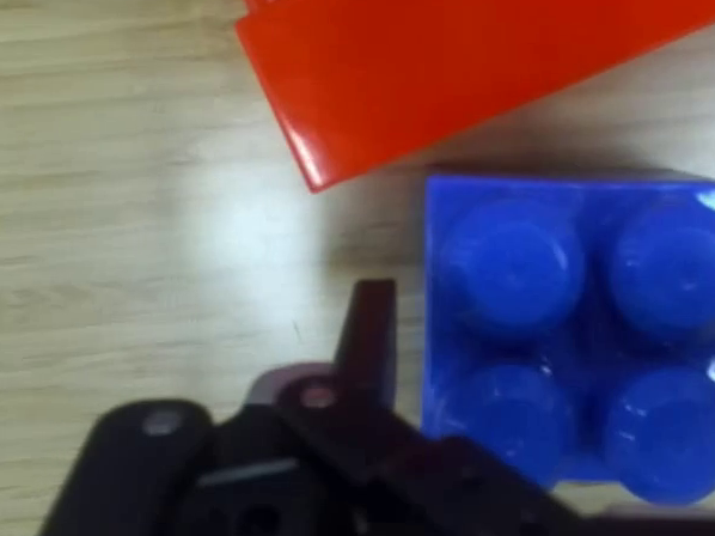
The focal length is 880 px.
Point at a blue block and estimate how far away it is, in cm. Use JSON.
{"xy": [585, 270], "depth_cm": 16.2}
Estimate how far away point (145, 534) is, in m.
0.088
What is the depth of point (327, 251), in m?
0.213
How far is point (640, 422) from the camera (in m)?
0.162
